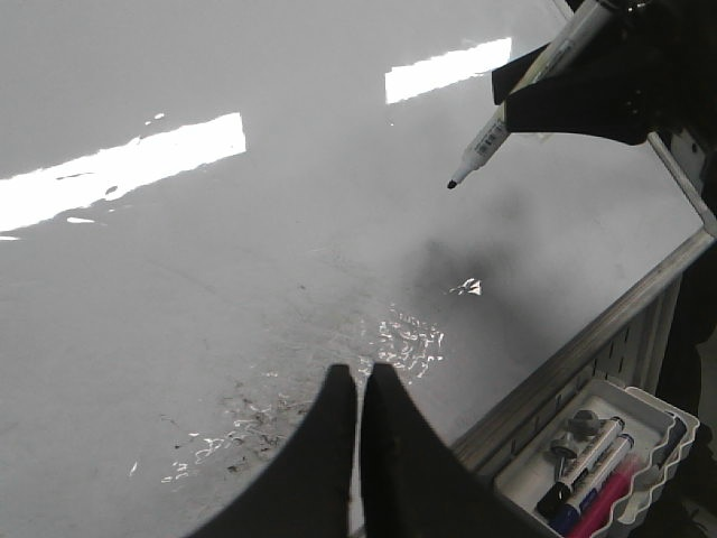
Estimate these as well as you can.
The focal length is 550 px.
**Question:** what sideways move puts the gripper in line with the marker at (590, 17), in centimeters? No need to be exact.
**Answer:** 12 cm to the right

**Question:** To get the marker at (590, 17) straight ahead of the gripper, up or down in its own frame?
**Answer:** up

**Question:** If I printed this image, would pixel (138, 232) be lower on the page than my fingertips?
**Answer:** no

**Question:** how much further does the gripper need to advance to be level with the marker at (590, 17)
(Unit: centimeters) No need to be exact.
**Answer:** 20 cm

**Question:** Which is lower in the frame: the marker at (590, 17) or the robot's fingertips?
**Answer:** the robot's fingertips

